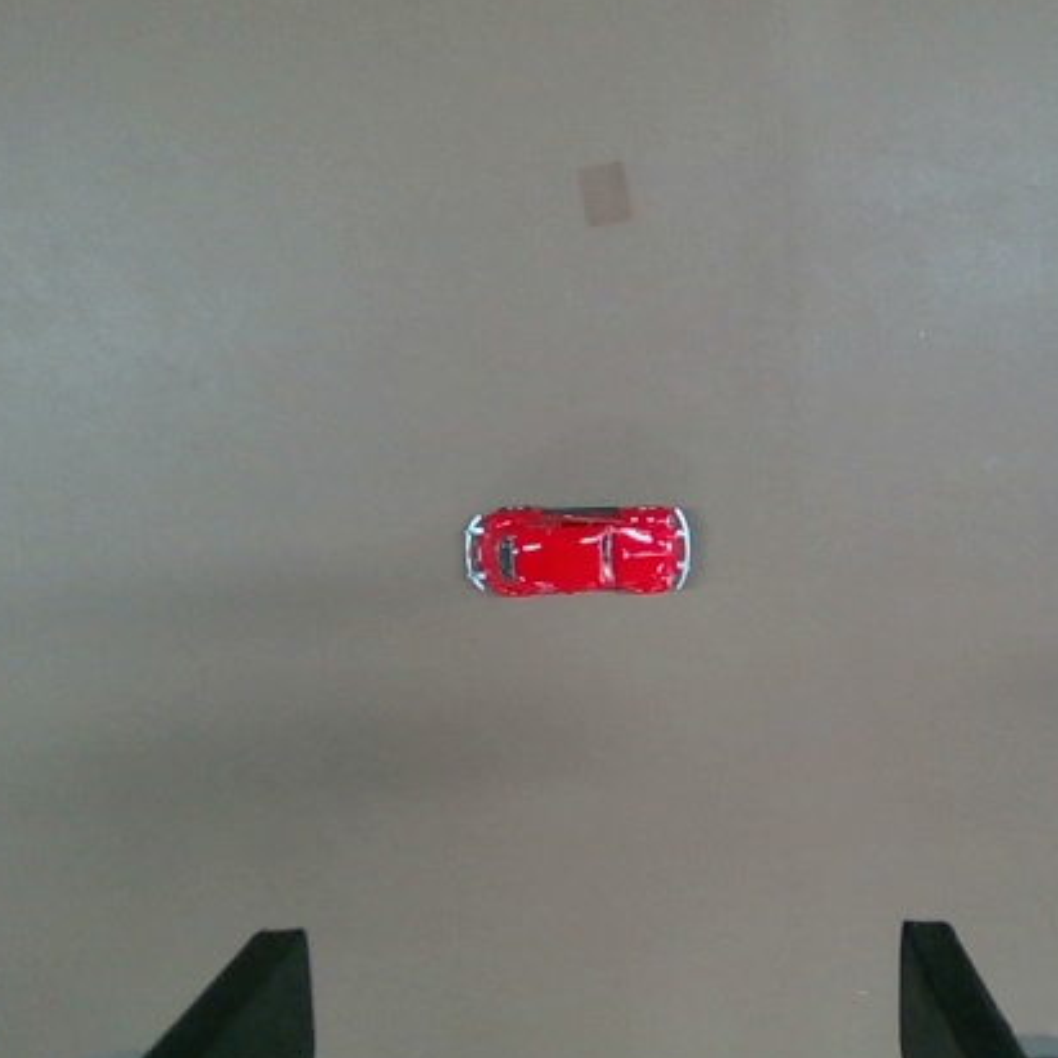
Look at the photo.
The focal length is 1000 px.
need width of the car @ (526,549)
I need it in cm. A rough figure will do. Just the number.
4
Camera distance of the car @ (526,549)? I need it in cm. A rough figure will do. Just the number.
51
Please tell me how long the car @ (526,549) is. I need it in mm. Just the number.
118
